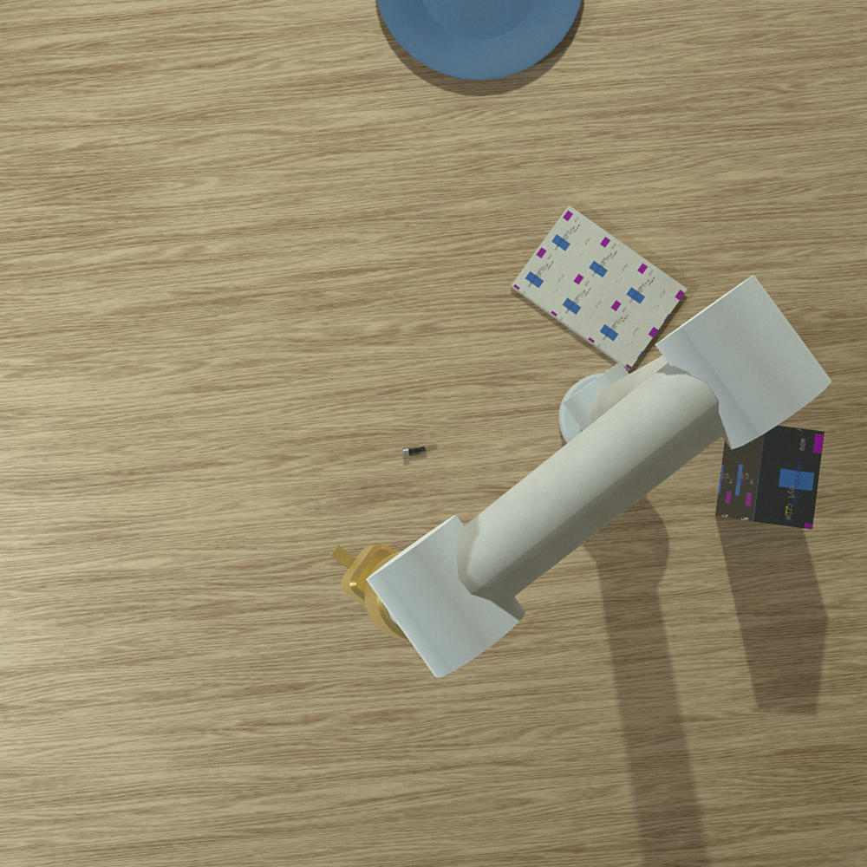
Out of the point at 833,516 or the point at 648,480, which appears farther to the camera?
the point at 833,516

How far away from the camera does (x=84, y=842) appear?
146.1 cm

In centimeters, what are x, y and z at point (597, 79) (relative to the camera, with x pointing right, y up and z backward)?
(20.2, 43.5, -148.2)

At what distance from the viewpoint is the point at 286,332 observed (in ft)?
4.847

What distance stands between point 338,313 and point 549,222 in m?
0.281

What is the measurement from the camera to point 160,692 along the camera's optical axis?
1465 mm

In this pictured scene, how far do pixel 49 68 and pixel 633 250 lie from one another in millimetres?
754

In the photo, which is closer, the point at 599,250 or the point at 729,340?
the point at 729,340

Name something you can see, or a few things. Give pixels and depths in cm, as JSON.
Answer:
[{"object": "book", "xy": [598, 288], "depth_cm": 146.5}]

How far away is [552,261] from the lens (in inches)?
57.73

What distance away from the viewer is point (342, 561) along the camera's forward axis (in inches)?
40.50

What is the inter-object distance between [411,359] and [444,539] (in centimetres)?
65.7

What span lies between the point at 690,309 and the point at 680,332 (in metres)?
0.716

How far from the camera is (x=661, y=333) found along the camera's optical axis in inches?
57.93

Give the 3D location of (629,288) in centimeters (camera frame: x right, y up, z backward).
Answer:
(23.8, 17.6, -146.4)

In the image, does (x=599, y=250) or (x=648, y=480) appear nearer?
(x=648, y=480)

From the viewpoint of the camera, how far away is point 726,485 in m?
1.427

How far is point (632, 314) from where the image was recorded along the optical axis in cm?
146.3
